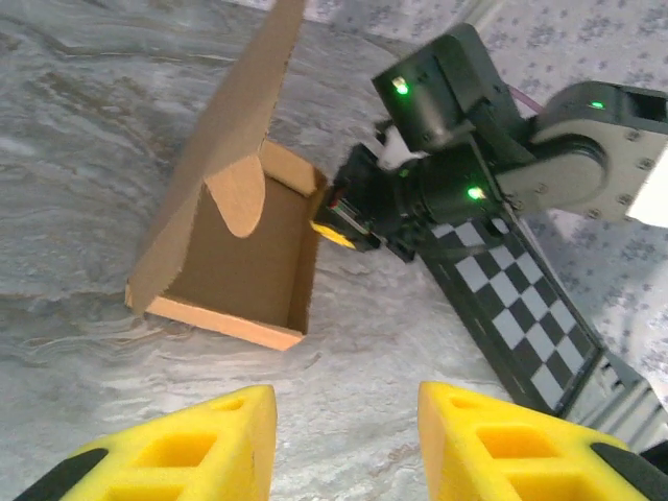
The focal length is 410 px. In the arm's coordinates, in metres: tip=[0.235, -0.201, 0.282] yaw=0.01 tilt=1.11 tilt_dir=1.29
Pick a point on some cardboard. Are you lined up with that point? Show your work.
Cardboard: pixel (225, 265)
Going straight down, the gripper lands at: (155, 480)
Offset right in the image ≈ 0.020 m
Offset up in the image ≈ 0.179 m
Image right, in the arm's axes = (cos(yaw), sin(yaw)) = (cos(0.01), sin(0.01)) = (1.000, 0.010)
Image up, in the arm's axes = (-sin(yaw), cos(yaw)) = (-0.010, 1.000)
Move = offset right · image right + offset up · image up = 0.020 · (1.000, 0.010) + 0.179 · (-0.010, 1.000) = (0.018, 0.179) m
Target = tip + move = (0.235, -0.201) + (0.018, 0.179) = (0.253, -0.022) m
Distance to move = √(0.018² + 0.179²) = 0.180 m
Lined up (within 0.02 m)? 0.180 ≥ 0.02, so no
